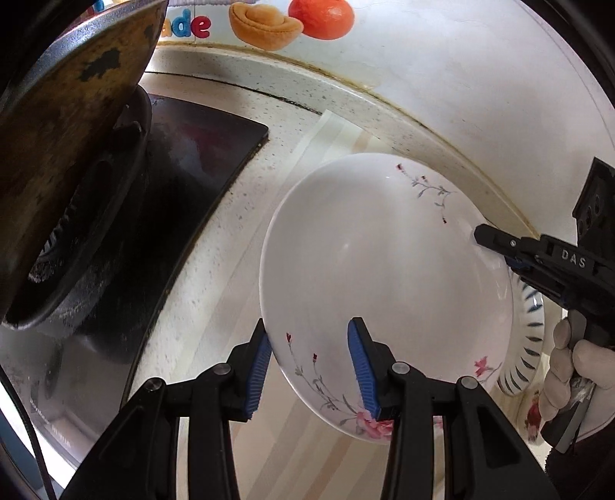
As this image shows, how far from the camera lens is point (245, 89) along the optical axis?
231 mm

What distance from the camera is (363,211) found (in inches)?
6.21

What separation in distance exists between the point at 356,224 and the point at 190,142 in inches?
6.94

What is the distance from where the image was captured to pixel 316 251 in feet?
0.482

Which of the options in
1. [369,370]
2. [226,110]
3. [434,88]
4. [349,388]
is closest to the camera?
[369,370]

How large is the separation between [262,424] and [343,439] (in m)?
0.071

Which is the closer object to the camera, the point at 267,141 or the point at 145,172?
the point at 145,172

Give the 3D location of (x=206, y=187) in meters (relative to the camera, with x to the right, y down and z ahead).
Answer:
(-0.087, -0.062, 0.182)

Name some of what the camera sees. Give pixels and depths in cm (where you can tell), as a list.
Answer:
- dark stove [192,154]: 18.5 cm
- red motif [532,415]
- blackened pan [69,135]
- blue-striped plate [532,327]

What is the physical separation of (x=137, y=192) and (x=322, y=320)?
183 mm

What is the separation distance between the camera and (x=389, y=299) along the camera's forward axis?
156 millimetres

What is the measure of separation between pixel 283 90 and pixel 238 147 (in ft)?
0.354

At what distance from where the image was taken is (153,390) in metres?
0.058

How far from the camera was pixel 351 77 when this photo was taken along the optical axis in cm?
20.1

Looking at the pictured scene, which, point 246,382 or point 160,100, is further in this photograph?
point 160,100

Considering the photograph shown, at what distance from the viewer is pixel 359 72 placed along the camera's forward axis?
0.627 ft

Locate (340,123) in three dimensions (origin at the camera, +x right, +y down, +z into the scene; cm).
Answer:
(3.8, -16.2, 24.3)

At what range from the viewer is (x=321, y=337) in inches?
5.32
